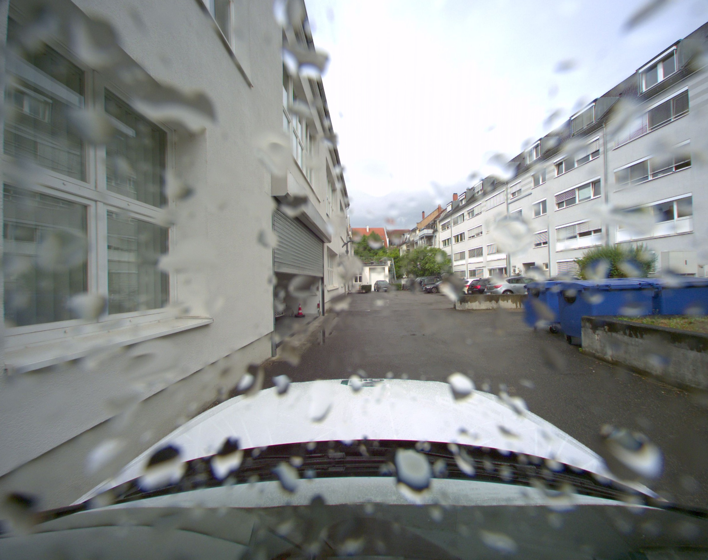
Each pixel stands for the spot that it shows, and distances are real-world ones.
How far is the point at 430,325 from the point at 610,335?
459cm

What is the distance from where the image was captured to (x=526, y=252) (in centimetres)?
2856

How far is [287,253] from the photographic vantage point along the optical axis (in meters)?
6.42

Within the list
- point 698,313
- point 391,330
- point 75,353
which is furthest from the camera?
point 391,330

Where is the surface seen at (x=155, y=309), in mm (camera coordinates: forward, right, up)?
(3200, -2457, -369)

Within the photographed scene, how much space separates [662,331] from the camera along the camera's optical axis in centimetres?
351

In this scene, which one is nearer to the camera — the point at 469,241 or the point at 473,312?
the point at 473,312

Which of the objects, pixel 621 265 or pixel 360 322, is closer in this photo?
pixel 360 322

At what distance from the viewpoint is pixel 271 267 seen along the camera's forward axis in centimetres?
529

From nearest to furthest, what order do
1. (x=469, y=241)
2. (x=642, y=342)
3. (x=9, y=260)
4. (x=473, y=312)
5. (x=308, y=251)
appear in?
(x=9, y=260)
(x=642, y=342)
(x=308, y=251)
(x=473, y=312)
(x=469, y=241)

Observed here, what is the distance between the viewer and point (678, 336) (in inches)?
131

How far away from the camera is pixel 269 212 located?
521 centimetres

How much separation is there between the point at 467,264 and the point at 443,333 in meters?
37.5

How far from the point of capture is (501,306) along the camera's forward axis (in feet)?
38.9

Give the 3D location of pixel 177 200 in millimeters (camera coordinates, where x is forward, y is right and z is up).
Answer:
(3156, -2158, 910)

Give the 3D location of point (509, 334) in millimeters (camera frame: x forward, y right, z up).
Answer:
(6609, 3744, -1388)

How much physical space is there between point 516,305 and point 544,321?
5403mm

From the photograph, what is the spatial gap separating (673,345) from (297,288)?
10617 millimetres

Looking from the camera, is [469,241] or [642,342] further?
[469,241]

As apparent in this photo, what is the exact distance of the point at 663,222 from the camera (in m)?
16.6

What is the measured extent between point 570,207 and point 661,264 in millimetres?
13991

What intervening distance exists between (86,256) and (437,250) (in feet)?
160

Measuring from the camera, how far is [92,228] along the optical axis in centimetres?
224
